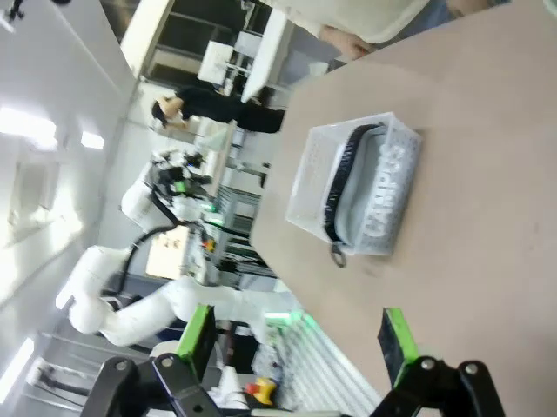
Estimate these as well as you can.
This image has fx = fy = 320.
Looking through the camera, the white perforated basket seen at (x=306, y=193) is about 69cm away.
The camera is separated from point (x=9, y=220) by 192cm.
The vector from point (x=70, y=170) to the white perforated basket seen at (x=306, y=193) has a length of 357cm.
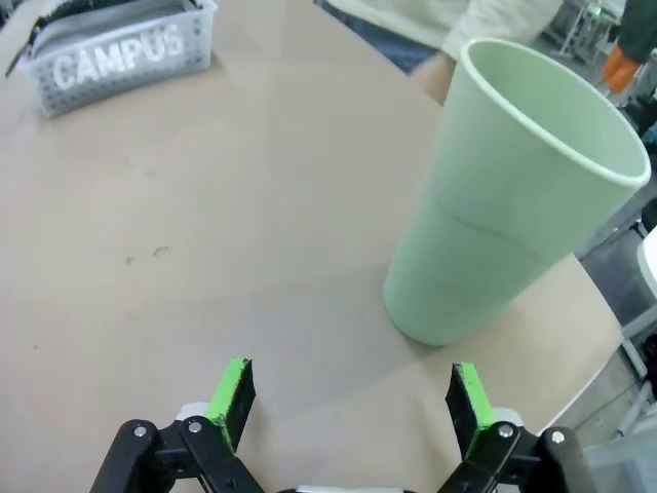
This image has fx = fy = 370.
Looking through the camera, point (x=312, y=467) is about 17cm away.
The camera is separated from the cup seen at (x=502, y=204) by 12cm.
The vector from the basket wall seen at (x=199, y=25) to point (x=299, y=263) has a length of 27cm.
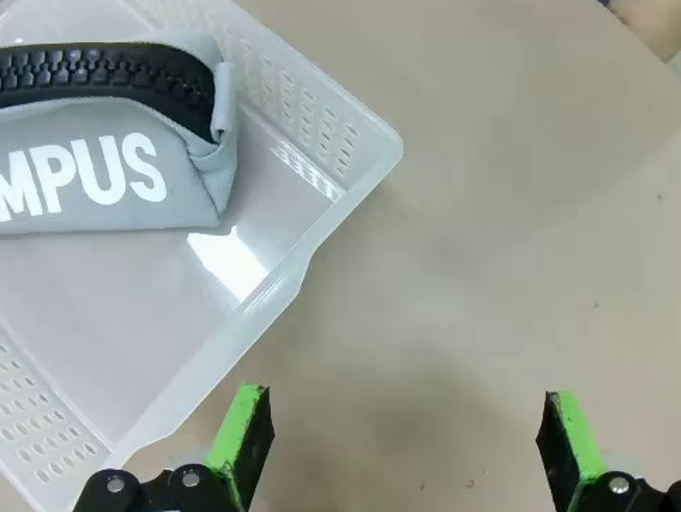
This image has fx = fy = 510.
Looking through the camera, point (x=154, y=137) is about 20cm away.
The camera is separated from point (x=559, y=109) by 28cm.
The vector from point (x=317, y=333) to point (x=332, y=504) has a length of 9cm.
